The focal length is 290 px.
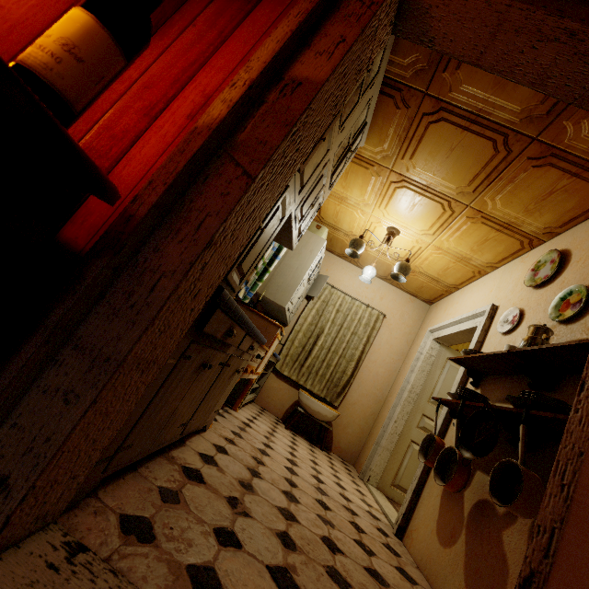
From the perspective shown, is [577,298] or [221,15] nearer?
[221,15]

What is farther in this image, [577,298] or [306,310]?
[306,310]

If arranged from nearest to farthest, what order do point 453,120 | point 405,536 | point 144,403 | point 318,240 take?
1. point 144,403
2. point 453,120
3. point 405,536
4. point 318,240

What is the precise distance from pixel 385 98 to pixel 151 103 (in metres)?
2.09

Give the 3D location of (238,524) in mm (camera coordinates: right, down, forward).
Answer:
(-251, 1036, 1328)

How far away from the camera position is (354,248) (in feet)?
11.6

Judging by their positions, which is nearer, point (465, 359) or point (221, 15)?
point (221, 15)

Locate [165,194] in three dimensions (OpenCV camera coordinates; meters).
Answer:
(-0.33, -0.26, 0.76)

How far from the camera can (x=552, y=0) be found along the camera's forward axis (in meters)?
1.00

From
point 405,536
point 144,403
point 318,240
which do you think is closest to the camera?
point 144,403

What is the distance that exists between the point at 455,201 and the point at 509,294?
106 centimetres

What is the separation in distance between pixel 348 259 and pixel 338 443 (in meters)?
3.05

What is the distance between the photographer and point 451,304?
4.24 metres

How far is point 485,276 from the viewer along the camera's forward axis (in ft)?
12.0

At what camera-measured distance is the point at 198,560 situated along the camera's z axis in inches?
39.1

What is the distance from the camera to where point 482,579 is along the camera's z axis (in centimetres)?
159

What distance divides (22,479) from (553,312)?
2.89 meters

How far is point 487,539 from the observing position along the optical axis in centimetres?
169

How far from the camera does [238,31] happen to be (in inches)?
42.0

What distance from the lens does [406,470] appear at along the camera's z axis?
12.2 ft

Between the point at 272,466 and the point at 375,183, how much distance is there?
2.97m

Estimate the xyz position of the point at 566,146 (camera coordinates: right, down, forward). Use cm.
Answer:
(186, -101, 201)

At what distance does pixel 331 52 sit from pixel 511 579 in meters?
2.43
